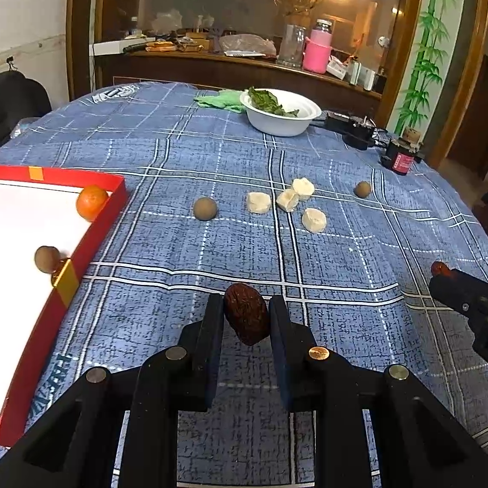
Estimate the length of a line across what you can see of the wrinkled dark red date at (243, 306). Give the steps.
Physical size ≈ 2.9 cm
Opposite edges: (231, 284), (262, 340)
Size in the image = √((262 − 231)² + (340 − 284)²) = 64 px
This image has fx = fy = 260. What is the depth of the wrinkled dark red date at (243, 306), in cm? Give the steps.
Distance = focal length × physical size / size in the image = 260 × 2.9 / 64 = 11.8 cm
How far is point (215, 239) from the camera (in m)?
0.235
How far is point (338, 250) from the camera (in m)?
0.248
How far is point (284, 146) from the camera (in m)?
0.411
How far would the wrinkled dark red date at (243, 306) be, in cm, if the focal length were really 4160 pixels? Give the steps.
Distance = focal length × physical size / size in the image = 4160 × 2.9 / 64 = 188.5 cm
